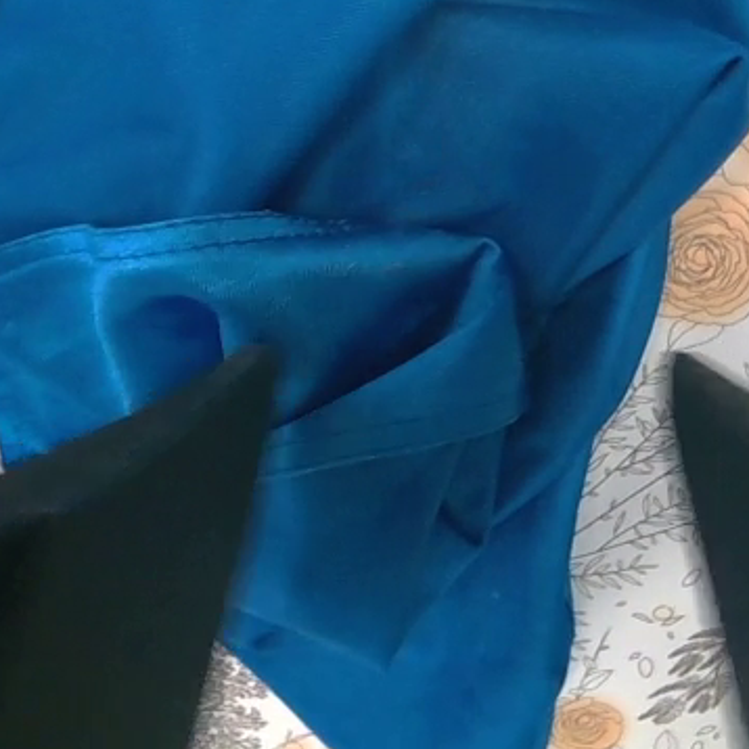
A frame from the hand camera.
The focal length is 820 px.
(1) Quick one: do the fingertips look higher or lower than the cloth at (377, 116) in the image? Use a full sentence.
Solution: In the image, the fingertips appear lower than the cloth at (377, 116).
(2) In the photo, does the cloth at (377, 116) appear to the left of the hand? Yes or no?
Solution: yes
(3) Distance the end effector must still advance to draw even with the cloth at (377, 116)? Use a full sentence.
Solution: Along the gripper's pointing direction, the cloth at (377, 116) lies ahead of the fingertips by 4.6 centimetres.
